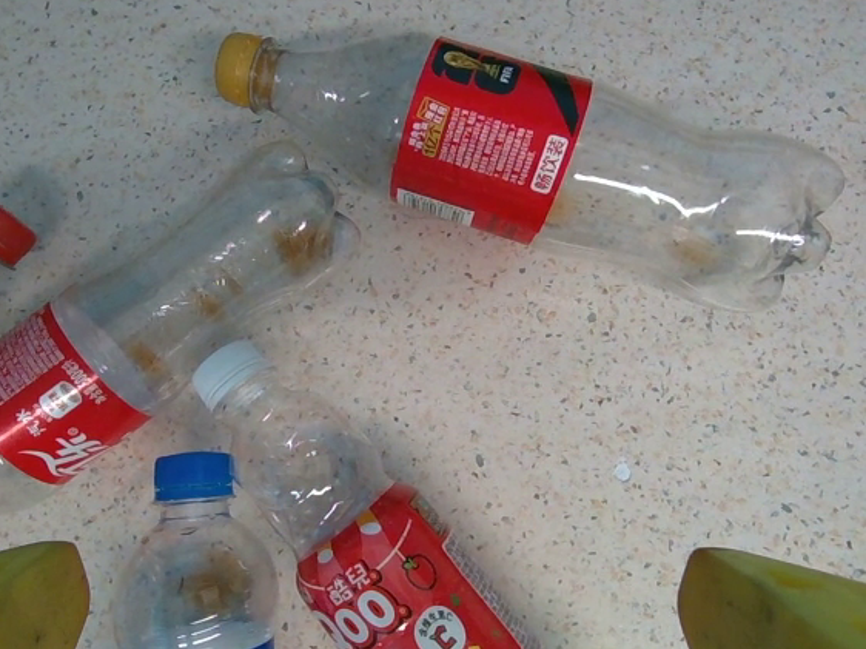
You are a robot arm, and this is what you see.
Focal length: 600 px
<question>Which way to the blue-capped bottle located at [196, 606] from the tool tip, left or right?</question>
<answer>left</answer>
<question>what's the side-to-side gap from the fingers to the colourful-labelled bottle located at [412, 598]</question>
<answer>right by 1.1 centimetres</answer>
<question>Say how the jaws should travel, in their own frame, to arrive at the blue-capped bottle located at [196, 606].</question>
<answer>left by 6.5 centimetres / down by 10.1 centimetres / forward by 8.0 centimetres</answer>
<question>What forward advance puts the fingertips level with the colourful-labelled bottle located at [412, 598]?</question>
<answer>~7.5 centimetres</answer>
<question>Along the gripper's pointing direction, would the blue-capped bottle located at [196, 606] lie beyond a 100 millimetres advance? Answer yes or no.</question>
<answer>no</answer>
